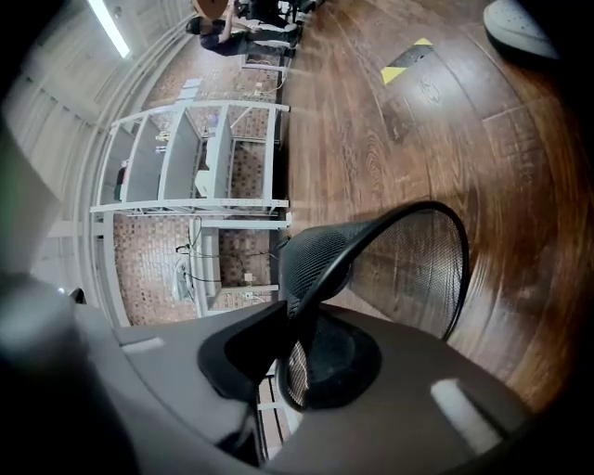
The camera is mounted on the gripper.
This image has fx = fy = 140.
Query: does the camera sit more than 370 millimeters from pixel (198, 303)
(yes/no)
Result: yes
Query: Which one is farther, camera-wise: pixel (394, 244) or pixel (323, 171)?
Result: pixel (323, 171)
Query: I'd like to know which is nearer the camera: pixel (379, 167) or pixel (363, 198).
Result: pixel (379, 167)
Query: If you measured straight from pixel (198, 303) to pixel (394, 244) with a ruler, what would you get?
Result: about 1242 millimeters
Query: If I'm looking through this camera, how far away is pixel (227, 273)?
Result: about 1455 millimeters
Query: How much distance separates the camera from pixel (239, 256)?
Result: about 1481 millimeters
